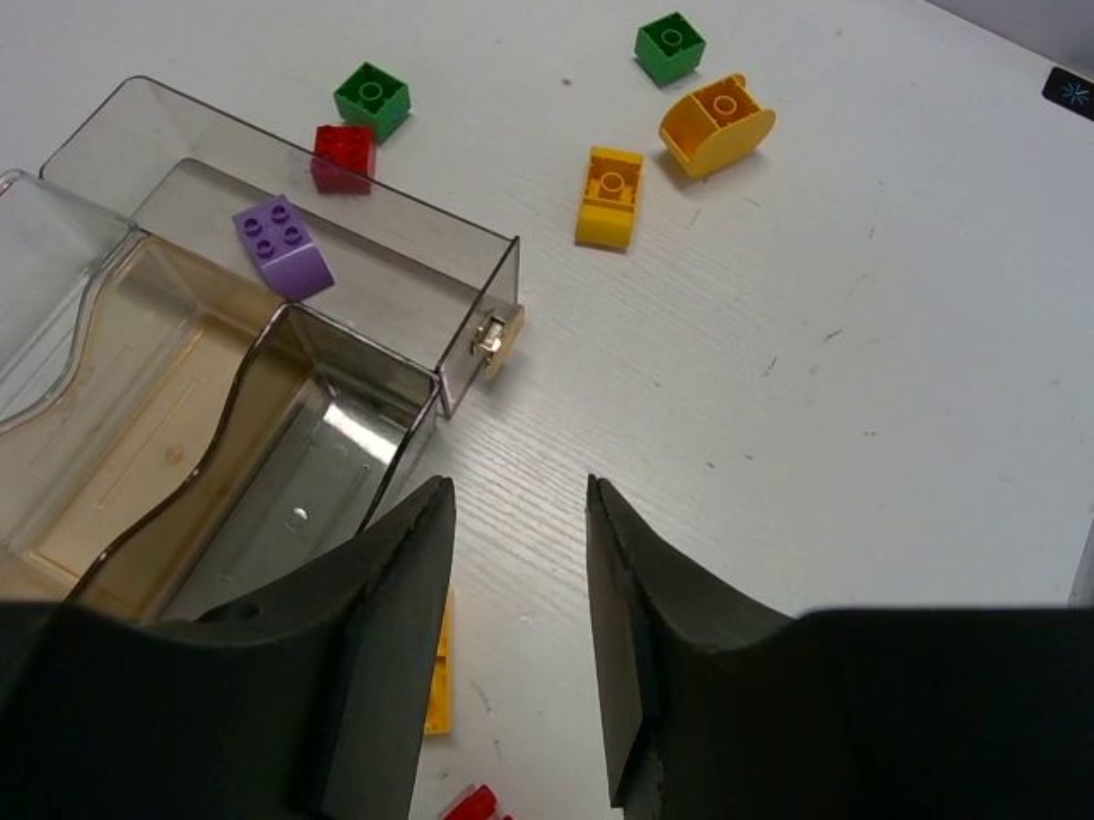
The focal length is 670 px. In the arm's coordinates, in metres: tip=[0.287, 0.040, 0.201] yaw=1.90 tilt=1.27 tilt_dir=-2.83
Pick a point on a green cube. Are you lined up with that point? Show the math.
Green cube: pixel (373, 98)
Where the gripper would land if it went straight down: (508, 600)
Gap right in the image ≈ -0.091 m
Gap up in the image ≈ 0.295 m
Image right, in the arm's axes = (cos(yaw), sin(yaw)) = (cos(1.90), sin(1.90)) = (-0.323, 0.946)
Image up, in the arm's axes = (-sin(yaw), cos(yaw)) = (-0.946, -0.323)
Move = gap right · image right + gap up · image up = -0.091 · (-0.323, 0.946) + 0.295 · (-0.946, -0.323) = (-0.250, -0.181) m
Goal = tip + move = (0.287, 0.040) + (-0.250, -0.181) = (0.037, -0.141) m
Length of the move = √((-0.250)² + (-0.181)²) = 0.309 m
Lined up (within 0.02 m)? 0.309 ≥ 0.02, so no
